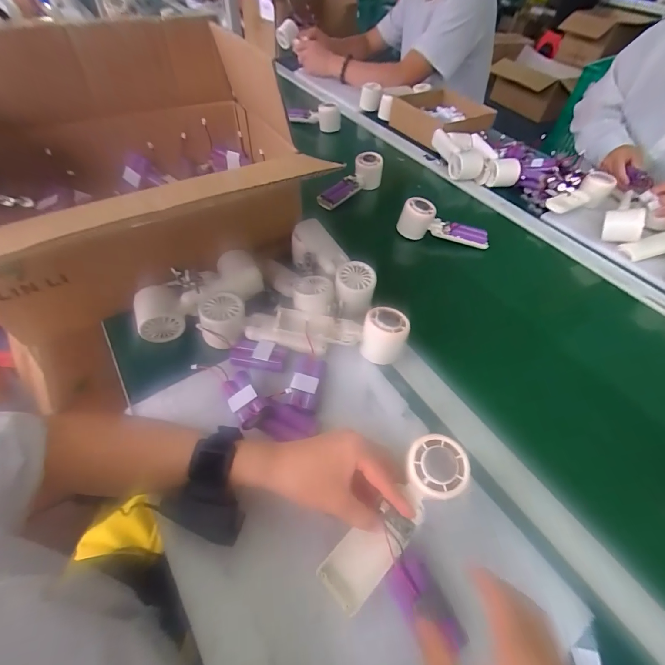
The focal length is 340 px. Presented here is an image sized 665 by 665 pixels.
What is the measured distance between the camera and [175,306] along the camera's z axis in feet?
1.437

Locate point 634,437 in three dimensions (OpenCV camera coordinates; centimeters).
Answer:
(56.9, 19.8, 63.9)

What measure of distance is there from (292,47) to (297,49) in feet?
0.056

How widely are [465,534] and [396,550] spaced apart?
88 mm

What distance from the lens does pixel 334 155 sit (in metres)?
1.006

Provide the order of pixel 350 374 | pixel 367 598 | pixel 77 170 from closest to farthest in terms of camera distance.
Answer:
pixel 367 598, pixel 350 374, pixel 77 170

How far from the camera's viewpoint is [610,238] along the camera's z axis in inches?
24.15

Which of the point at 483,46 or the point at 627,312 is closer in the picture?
the point at 627,312

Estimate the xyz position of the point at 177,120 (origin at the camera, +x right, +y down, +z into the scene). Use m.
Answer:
(-0.246, -0.337, 0.539)

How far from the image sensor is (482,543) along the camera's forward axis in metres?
0.330

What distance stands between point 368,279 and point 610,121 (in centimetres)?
84.7

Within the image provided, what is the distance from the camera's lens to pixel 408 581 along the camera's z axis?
0.281 meters

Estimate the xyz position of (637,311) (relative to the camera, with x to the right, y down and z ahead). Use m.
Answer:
(0.559, -0.039, 0.620)

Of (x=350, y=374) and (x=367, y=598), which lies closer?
(x=367, y=598)

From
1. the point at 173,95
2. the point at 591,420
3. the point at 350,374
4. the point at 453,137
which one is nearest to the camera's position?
the point at 350,374

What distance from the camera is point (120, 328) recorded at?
0.472 metres

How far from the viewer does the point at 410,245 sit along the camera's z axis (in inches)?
25.07

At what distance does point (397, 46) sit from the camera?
1307mm

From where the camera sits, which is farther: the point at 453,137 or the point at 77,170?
the point at 453,137

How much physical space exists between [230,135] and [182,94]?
0.105 metres

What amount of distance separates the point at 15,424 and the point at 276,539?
0.784ft

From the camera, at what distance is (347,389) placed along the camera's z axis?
41.2 centimetres

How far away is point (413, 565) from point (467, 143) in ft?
2.821
